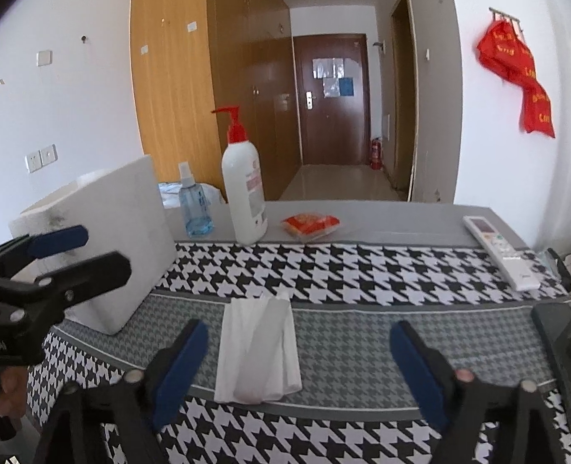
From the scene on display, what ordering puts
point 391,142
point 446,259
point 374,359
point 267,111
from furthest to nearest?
point 391,142 → point 267,111 → point 446,259 → point 374,359

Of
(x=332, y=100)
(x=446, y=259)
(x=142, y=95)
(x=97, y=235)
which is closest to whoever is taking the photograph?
(x=97, y=235)

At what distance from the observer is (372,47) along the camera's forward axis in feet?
9.094

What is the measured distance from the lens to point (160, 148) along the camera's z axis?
144.9cm

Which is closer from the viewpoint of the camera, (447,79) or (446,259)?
(446,259)

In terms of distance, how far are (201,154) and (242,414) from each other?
147.7 cm

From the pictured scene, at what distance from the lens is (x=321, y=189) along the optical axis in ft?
9.197

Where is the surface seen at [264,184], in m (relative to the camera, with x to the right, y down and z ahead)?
(-0.181, -0.405, 2.179)

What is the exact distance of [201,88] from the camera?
122.4 cm

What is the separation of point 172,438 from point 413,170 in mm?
2146

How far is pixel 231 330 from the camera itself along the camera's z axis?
0.743 feet

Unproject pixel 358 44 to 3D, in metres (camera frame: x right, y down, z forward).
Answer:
(0.977, -2.675, 2.800)

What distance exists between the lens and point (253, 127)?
1850mm

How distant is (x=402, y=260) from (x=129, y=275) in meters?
0.300

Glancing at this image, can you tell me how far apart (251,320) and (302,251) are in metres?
0.139

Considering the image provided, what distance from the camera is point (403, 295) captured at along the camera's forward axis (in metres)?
0.249

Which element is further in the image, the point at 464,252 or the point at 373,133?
the point at 373,133

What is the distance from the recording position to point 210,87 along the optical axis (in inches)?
47.79

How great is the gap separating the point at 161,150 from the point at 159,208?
1386mm

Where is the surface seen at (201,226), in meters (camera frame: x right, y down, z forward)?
(-0.142, -0.011, 0.418)

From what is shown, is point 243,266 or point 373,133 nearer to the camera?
point 243,266

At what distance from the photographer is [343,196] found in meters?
2.577

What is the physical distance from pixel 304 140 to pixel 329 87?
894 mm
